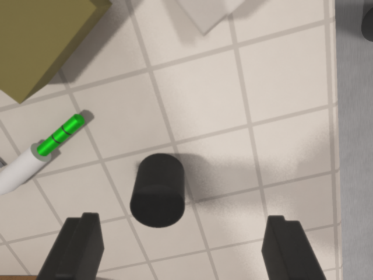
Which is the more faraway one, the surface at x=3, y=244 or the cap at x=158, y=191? I think the surface at x=3, y=244.
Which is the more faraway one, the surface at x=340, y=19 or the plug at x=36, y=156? I think the surface at x=340, y=19.
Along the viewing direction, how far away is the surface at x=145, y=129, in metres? Approximately 0.153m.
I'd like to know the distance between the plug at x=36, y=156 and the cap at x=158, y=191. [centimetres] Estimated: 6.5cm.
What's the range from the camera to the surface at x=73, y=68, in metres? The depth is 0.138m.
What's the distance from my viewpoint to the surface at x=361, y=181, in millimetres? That's 940mm.
